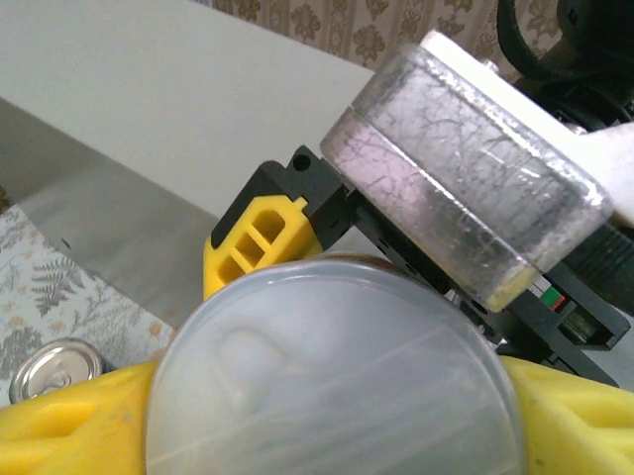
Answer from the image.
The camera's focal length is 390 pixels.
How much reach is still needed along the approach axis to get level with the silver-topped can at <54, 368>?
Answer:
about 23.1 centimetres
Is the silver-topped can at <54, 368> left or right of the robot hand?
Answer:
left
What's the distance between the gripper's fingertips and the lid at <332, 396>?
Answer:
about 0.9 centimetres
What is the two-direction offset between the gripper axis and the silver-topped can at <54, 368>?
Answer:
left by 28.2 centimetres, down by 22.7 centimetres
